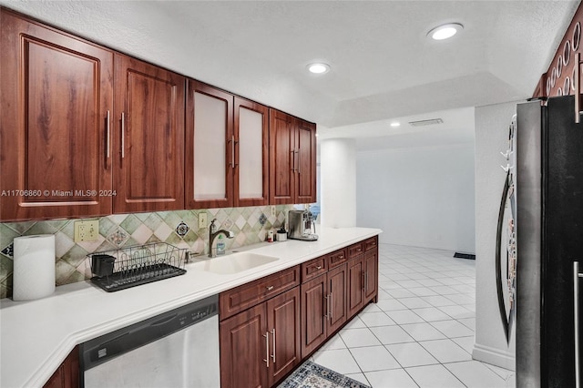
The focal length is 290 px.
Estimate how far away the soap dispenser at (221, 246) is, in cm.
234.4
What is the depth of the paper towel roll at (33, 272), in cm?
135.7
